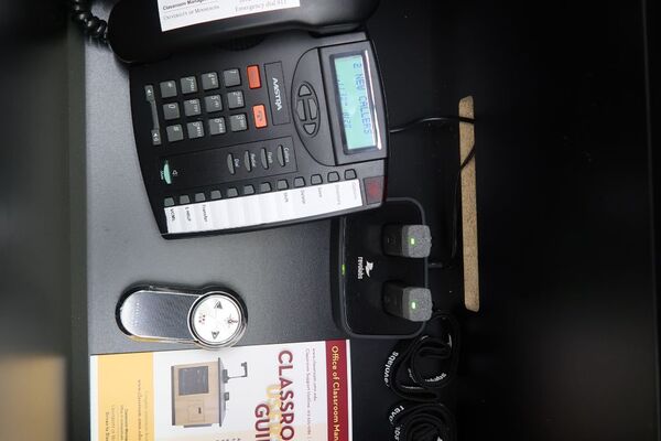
The width across the wireless lavalier microphone located at (407, 240) works out to 25 millimetres.
The real-world length of the telephone lcd display comes to approximately 75 millimetres.
Judging by eye, the telephone lcd display is 824 millimetres from the camera.
The estimated distance from the telephone lcd display located at (355, 103) to the wireless lavalier microphone located at (407, 240) is 117 millimetres.
